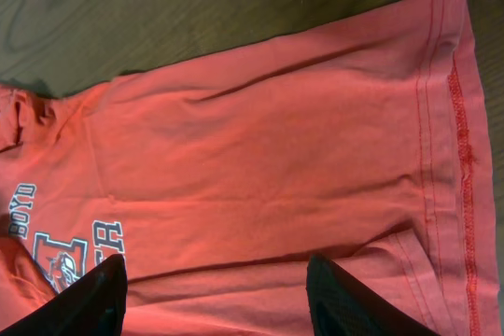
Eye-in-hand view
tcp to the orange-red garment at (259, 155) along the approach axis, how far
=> approximately 18.8 cm
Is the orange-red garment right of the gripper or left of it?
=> right
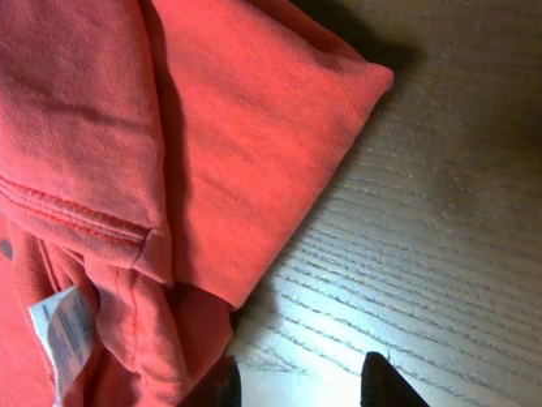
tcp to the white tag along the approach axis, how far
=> approximately 6.0 cm
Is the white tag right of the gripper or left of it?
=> left
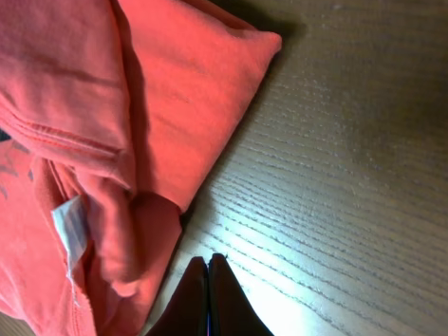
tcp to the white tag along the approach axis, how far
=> approximately 6.9 cm
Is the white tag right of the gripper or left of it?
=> left
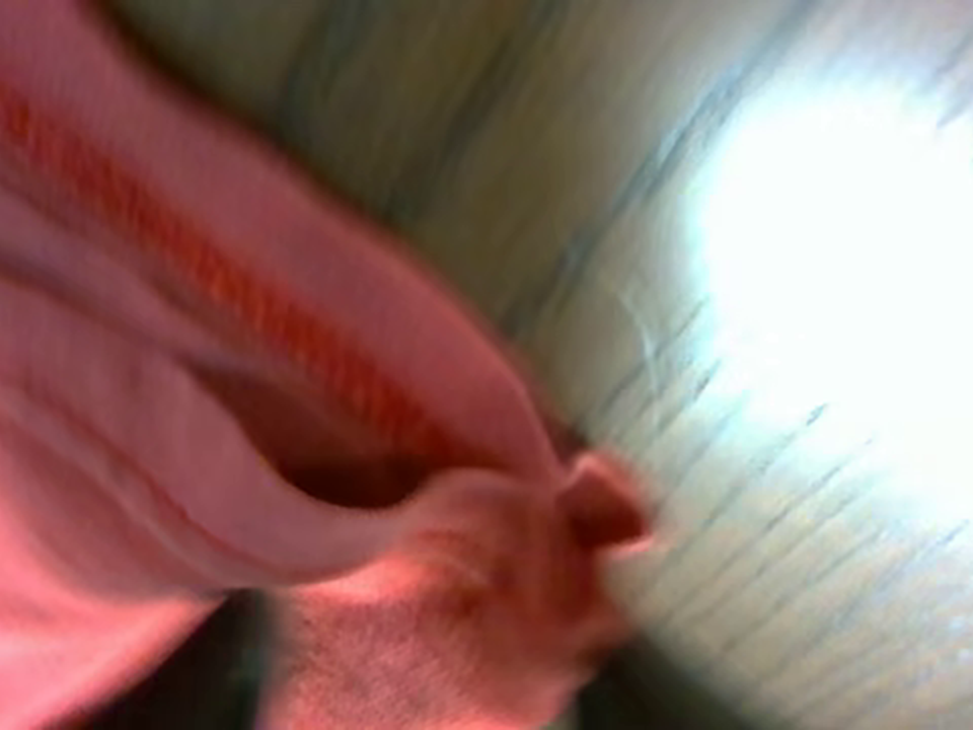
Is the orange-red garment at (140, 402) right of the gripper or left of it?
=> left
